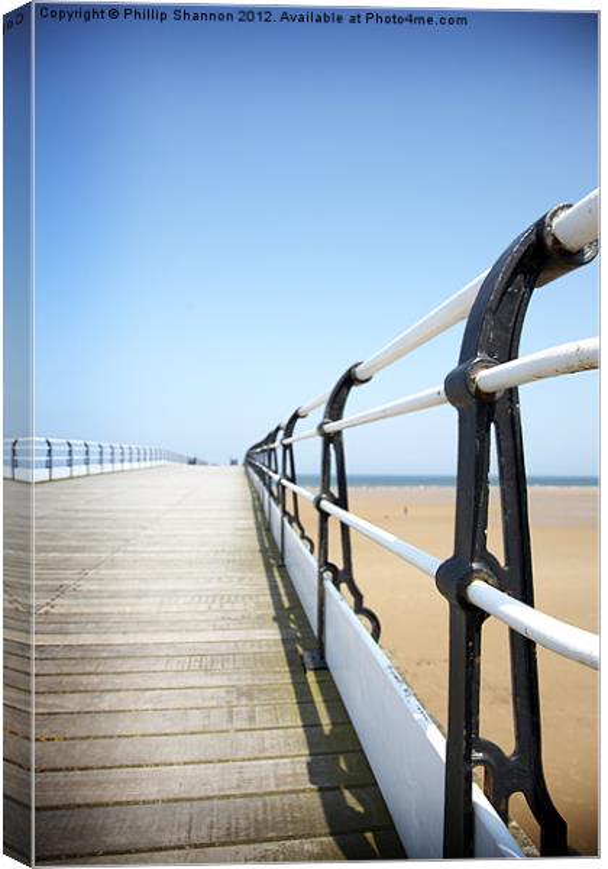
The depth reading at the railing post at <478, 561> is 109.9 centimeters.
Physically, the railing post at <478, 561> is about 108.0 centimeters in length.
